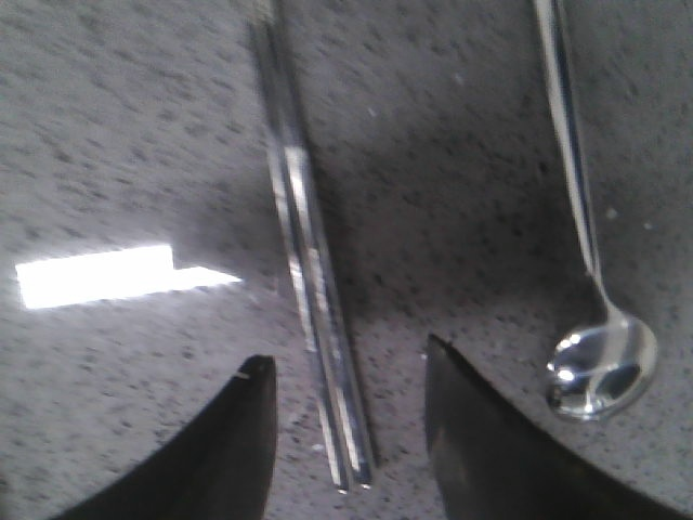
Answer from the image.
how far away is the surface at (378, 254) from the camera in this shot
16.4 centimeters
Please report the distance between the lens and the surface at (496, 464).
7.4 centimeters
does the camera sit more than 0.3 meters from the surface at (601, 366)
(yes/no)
no
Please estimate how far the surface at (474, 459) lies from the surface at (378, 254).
8.7 centimeters
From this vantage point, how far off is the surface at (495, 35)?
15.1 centimeters
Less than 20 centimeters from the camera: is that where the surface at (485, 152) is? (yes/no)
yes
